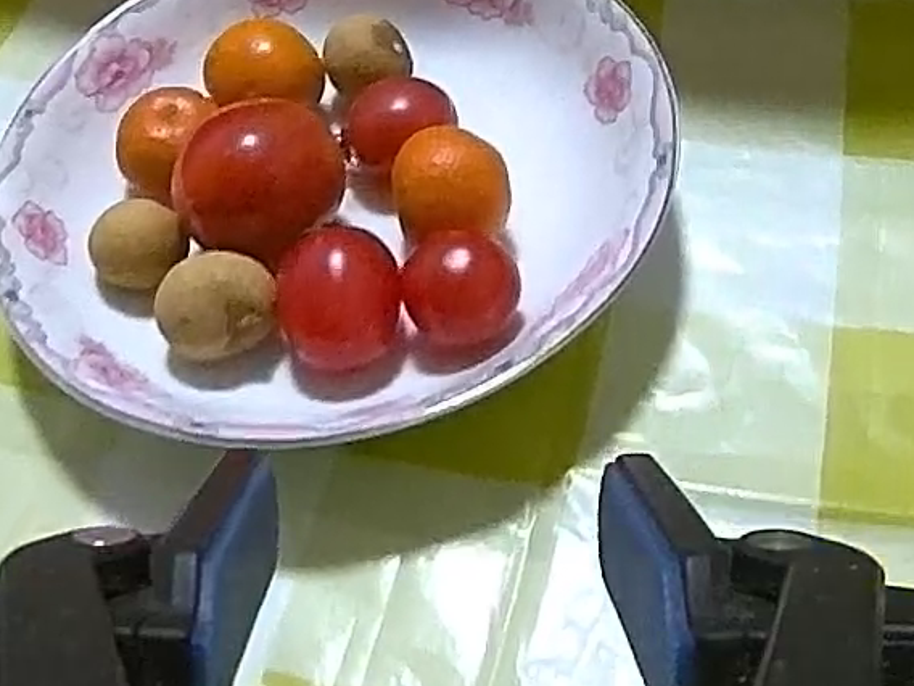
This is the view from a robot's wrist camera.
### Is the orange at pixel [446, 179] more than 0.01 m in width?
yes

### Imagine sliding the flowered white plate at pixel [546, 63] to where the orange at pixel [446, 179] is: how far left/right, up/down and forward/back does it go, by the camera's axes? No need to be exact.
left 0.03 m, down 0.03 m, back 0.05 m

